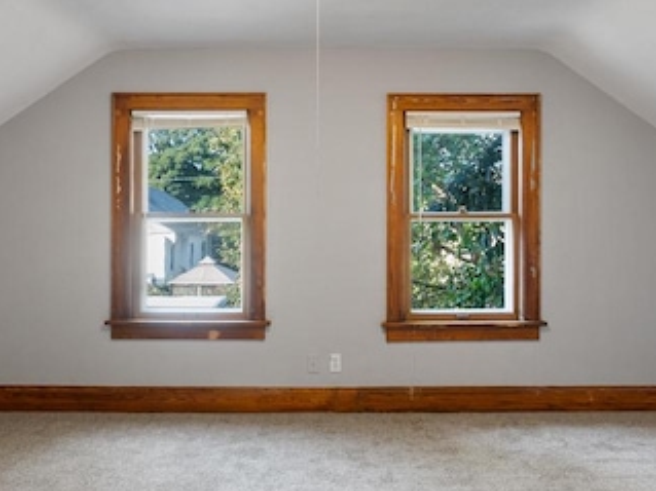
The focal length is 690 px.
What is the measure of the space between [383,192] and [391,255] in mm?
410

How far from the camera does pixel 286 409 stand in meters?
4.43

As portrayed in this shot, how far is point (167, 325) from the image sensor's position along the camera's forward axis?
4412mm

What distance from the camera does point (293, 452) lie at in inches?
145

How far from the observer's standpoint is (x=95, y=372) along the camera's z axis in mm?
4453

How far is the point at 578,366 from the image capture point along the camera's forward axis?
4.49 meters

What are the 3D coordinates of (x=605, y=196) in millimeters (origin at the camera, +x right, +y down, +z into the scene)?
(1781, -320, 4448)

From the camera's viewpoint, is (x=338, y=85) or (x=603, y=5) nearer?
(x=603, y=5)

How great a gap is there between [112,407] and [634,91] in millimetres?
3758

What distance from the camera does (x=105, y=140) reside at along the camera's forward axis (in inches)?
174

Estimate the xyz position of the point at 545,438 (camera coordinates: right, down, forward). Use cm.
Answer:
(122, 108, 393)

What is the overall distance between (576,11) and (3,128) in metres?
3.51

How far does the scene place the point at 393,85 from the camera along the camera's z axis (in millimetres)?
4396

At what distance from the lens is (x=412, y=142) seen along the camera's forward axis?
14.8 feet

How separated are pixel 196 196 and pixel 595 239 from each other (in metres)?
2.60

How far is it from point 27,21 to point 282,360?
2.44 metres

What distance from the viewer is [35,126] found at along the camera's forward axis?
440cm

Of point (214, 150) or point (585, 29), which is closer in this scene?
point (585, 29)

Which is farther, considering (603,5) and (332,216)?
(332,216)

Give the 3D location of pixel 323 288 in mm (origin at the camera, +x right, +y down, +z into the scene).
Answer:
(-27, 271, 4431)

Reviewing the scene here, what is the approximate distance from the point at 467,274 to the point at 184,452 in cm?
212
